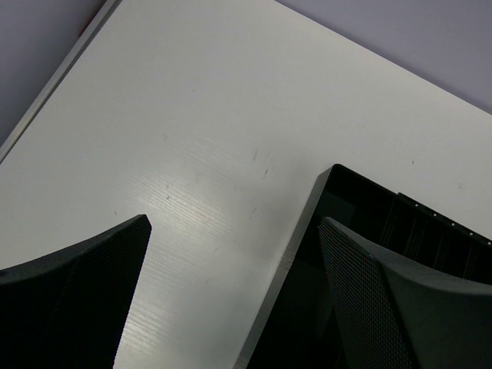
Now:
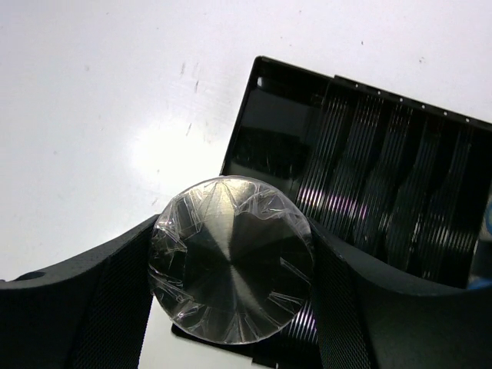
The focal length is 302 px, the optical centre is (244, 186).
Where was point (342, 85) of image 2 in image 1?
[404, 202]
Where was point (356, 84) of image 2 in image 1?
[416, 204]
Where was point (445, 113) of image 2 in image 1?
[489, 243]
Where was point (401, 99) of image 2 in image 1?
[453, 224]
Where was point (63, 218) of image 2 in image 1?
hidden
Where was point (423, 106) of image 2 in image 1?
[471, 233]
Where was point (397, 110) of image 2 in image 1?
[448, 232]
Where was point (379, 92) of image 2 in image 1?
[435, 214]
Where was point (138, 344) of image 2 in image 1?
on the gripper
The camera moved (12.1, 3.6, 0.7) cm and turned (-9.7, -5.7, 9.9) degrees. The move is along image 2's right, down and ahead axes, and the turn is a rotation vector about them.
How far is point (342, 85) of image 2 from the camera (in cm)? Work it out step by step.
Same point in image 1: (404, 202)
Lens distortion: small
Without the rotation = (404, 202) rotated by (9.7, 5.7, -9.9) degrees = (443, 118)
Parallax in x = 443 - 342 = 101 px
Pixels from centre = 443 - 244 = 199 px
Depth = (focal length * move right - pixels from centre * move ahead) / parallax = (302 * 12.1 - 199 * 0.7) / 101 = (3654.2 - 139.3) / 101 = 3514.9 / 101 = 34.8 cm
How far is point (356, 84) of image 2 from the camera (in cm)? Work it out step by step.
Same point in image 1: (416, 204)
Lens distortion: small
Without the rotation = (416, 204) rotated by (9.7, 5.7, -9.9) degrees = (457, 117)
Parallax in x = 457 - 356 = 101 px
Pixels from centre = 457 - 244 = 213 px
Depth = (focal length * move right - pixels from centre * move ahead) / parallax = (302 * 12.1 - 213 * 0.7) / 101 = (3654.2 - 149.1) / 101 = 3505.1 / 101 = 34.7 cm
